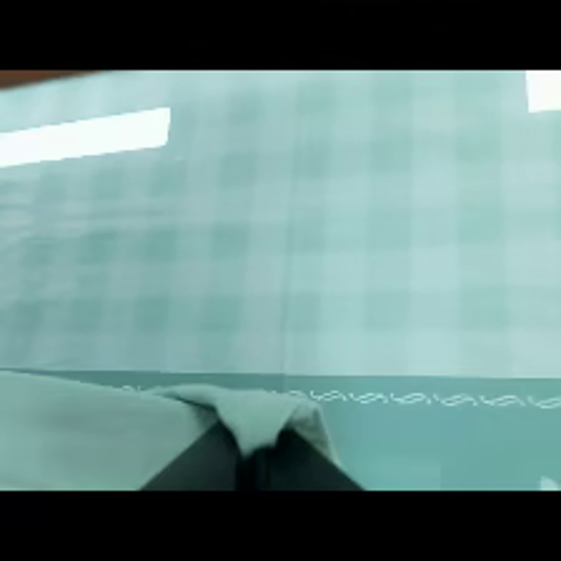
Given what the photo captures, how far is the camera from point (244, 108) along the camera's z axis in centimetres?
63.7

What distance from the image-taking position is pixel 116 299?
623 mm

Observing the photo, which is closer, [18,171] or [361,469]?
[361,469]

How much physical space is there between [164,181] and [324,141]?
0.599 feet

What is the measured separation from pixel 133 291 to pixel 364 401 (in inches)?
10.62

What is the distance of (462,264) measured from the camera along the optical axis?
0.522 meters

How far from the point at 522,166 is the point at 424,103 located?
0.376ft

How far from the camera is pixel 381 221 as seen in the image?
1.820ft

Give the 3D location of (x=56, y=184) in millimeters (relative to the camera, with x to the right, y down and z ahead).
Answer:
(-226, -154, 693)

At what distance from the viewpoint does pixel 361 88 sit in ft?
1.960

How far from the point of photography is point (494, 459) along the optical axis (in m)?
0.463

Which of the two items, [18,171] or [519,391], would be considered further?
[18,171]

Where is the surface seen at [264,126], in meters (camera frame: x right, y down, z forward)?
(0.022, -0.201, 0.623)

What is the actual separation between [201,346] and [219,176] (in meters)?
0.190

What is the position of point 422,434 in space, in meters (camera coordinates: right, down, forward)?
(0.151, 0.104, 0.486)

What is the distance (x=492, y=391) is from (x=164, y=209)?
38.0 cm

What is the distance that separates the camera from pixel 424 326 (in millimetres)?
515

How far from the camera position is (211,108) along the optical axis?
0.651m

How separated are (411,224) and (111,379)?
339 mm

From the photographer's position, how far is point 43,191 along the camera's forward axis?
2.282ft
